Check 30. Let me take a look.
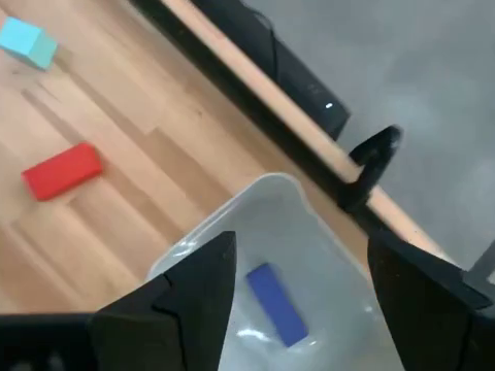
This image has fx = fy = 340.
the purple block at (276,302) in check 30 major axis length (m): 0.08
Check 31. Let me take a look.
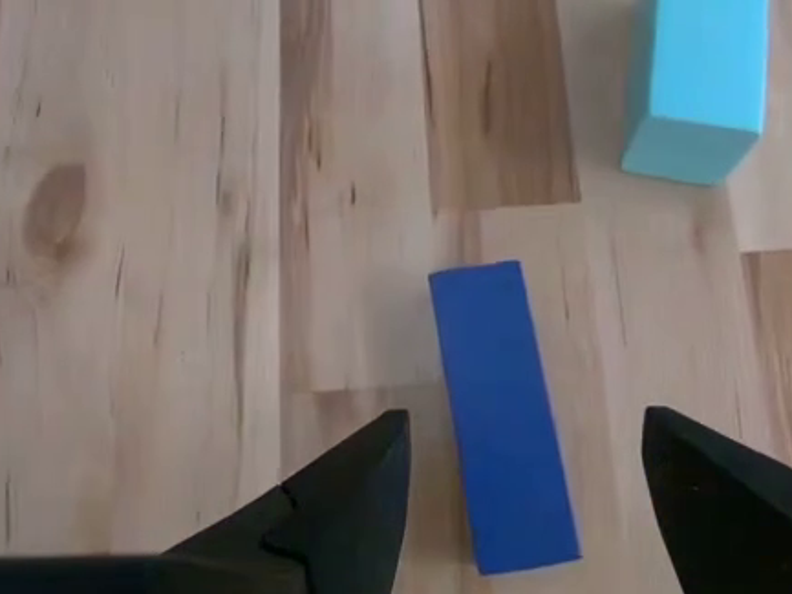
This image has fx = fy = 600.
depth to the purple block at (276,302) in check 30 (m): 0.31
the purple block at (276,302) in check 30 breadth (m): 0.03
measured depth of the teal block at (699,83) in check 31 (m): 0.15
